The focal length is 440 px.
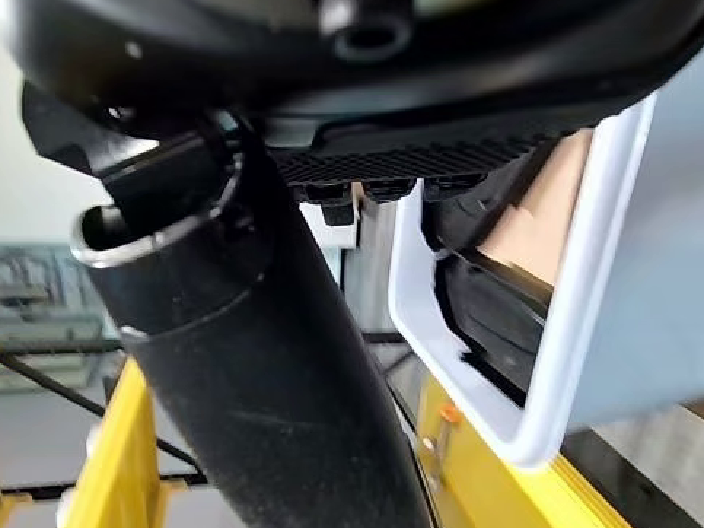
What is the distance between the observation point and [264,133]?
61 millimetres

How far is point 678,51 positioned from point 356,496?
0.080 metres

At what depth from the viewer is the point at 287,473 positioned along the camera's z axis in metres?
0.070

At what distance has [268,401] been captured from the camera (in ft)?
0.213

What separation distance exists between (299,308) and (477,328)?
0.540 m

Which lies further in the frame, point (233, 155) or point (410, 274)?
point (410, 274)

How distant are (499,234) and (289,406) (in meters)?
0.500

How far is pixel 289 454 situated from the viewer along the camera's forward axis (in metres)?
0.069

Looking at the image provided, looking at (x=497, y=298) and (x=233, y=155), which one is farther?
(x=497, y=298)

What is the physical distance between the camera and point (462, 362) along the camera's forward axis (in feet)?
1.954

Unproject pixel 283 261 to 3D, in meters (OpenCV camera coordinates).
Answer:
(-0.010, 0.000, 0.063)

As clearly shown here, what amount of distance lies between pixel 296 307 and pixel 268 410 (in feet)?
0.055

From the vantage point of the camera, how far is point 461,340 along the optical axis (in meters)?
0.639

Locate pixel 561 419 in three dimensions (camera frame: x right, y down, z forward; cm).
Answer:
(17.3, 12.9, 36.2)

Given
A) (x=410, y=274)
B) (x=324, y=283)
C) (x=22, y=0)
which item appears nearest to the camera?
(x=22, y=0)

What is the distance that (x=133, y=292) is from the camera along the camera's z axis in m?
0.056

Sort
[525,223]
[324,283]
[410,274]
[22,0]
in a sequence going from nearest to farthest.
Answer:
[22,0] < [324,283] < [525,223] < [410,274]

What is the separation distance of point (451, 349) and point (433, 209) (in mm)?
201

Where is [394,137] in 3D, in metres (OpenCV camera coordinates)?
(0.006, -0.018, 0.066)

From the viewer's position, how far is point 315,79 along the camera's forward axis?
0.169 ft

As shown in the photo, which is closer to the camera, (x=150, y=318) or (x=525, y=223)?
(x=150, y=318)

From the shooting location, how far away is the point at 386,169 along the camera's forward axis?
3.25 inches

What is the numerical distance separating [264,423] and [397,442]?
0.029 m
